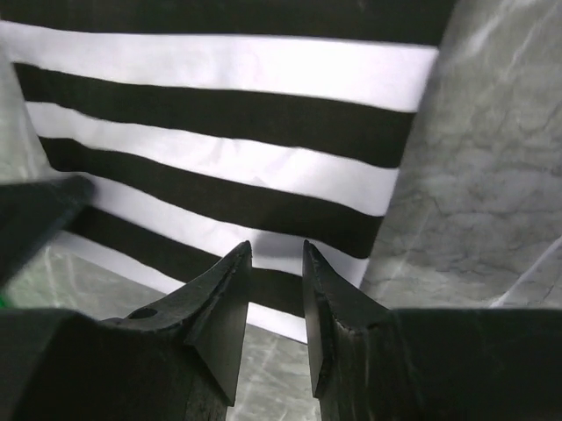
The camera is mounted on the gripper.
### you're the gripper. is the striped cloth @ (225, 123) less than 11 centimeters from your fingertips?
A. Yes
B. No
A

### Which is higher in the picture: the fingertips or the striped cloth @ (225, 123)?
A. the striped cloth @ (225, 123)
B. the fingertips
A

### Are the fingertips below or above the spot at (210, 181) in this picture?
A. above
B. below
B

